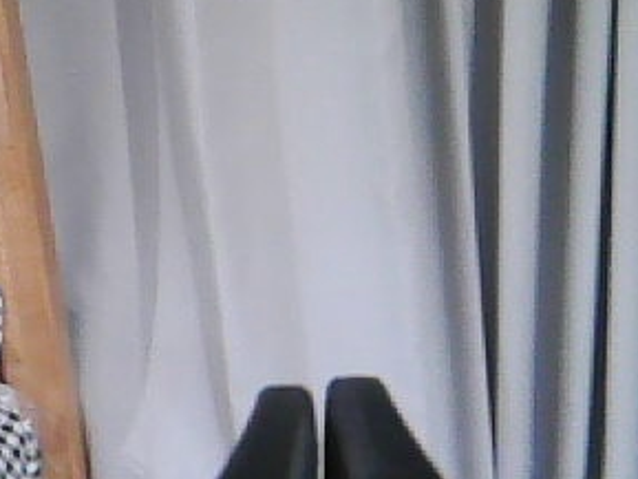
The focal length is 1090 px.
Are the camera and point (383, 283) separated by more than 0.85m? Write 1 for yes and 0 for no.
1

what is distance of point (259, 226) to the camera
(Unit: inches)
Approximately 46.6in.

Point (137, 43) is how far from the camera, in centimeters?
About 116.9cm.

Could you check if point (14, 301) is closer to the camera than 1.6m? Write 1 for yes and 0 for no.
1

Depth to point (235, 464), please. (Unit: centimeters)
9.7cm.

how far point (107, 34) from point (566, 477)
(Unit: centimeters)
About 82.7cm.

